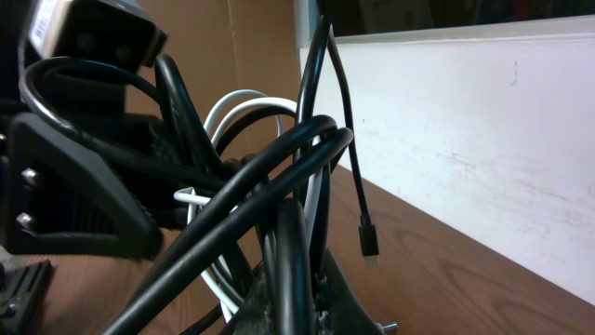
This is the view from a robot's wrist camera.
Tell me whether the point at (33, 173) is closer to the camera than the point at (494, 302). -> Yes.
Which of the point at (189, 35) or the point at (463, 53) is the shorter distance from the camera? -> It looks like the point at (463, 53) is nearer.
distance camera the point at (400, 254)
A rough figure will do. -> Depth: 0.55 m.
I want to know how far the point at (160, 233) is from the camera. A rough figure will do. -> The point at (160, 233) sits about 0.12 m away.
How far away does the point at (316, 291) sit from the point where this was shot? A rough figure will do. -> Looks like 0.07 m.
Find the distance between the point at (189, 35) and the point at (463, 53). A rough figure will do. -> Looks like 0.73 m.
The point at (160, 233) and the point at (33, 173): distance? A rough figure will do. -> 0.06 m or so.
